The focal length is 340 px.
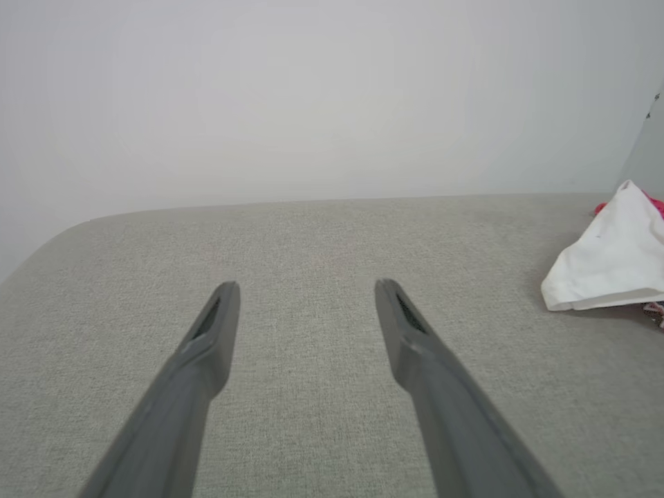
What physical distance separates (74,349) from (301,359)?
18.1 centimetres

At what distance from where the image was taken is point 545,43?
22.35 inches

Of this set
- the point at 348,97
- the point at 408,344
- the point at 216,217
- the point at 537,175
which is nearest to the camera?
the point at 408,344

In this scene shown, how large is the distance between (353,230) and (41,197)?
1.860 feet

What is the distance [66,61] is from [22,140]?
6.24 inches

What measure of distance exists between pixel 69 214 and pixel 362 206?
0.53 m

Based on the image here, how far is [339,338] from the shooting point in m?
0.27

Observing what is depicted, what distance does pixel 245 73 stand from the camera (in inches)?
20.34

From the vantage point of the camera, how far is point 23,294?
1.055ft

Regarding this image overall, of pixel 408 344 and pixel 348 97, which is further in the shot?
pixel 348 97

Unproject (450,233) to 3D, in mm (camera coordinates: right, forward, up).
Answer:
(133, 396, 18)

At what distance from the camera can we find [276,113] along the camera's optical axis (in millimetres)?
556

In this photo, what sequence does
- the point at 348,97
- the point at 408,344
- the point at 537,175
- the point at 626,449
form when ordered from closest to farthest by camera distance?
1. the point at 408,344
2. the point at 626,449
3. the point at 348,97
4. the point at 537,175

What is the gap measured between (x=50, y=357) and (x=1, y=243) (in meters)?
0.54

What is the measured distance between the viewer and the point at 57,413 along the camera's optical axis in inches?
8.47

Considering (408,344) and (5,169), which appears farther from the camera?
(5,169)

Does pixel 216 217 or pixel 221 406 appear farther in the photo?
pixel 216 217

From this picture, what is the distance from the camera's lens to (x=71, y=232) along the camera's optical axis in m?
0.43

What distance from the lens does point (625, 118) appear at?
2.179ft

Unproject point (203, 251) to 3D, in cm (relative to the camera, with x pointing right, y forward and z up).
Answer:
(-14.0, 36.7, -0.3)

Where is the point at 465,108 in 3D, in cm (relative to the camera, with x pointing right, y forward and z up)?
(23.0, 60.3, 24.5)

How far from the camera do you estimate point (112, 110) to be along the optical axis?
1.682ft

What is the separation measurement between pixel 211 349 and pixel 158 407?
17mm
